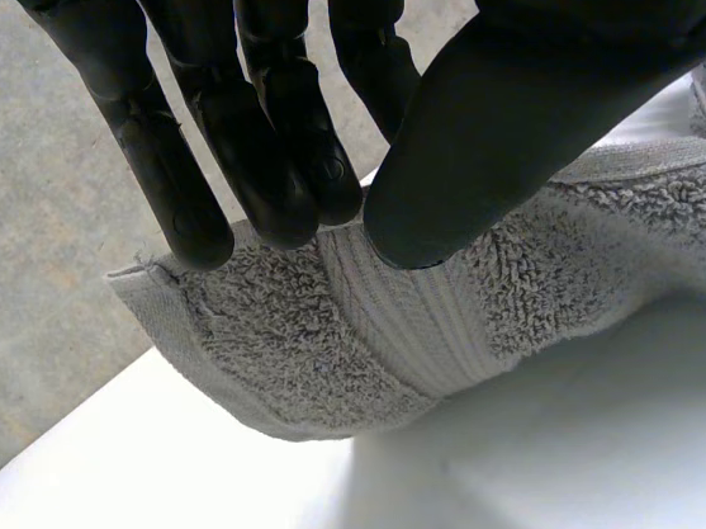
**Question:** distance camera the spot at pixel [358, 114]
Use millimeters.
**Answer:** 780

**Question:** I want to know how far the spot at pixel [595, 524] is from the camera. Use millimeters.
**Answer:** 212

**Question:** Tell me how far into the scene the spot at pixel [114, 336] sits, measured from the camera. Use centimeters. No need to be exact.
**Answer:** 67

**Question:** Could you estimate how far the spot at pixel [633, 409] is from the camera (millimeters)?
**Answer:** 243

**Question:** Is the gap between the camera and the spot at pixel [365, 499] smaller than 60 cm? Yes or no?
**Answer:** Yes

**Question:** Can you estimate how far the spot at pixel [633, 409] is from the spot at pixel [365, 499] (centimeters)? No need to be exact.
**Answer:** 15

